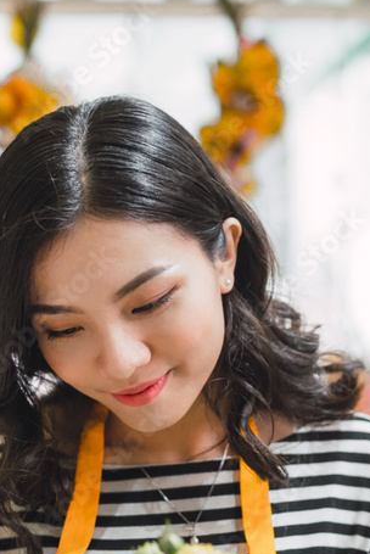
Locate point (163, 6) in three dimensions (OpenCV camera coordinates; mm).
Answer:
(-52, -654, 2647)

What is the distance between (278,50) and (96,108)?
1.74 m

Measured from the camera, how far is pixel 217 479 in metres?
1.20

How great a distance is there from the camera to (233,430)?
1197 mm

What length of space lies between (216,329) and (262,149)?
1.51 meters

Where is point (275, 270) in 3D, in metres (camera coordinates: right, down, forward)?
(0.11, -0.01, 1.28)

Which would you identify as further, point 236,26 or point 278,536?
point 236,26

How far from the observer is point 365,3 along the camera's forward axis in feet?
8.95

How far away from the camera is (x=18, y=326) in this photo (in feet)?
3.59

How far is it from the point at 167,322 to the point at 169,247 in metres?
0.07

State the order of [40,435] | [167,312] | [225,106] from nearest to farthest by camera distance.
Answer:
1. [167,312]
2. [40,435]
3. [225,106]

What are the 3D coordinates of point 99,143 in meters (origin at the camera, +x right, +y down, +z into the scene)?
(-0.09, -0.13, 1.08)

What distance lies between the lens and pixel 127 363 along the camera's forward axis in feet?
3.21

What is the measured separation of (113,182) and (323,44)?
1.94 m

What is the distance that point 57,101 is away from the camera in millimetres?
2403

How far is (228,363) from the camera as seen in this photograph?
1.21 metres

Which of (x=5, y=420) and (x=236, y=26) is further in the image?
(x=236, y=26)

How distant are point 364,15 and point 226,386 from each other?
173cm

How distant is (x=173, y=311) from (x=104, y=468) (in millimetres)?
277

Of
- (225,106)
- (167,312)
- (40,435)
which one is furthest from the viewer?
(225,106)

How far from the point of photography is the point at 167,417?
107 cm

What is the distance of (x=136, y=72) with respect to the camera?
110 inches

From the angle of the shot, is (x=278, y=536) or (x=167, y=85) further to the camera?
(x=167, y=85)
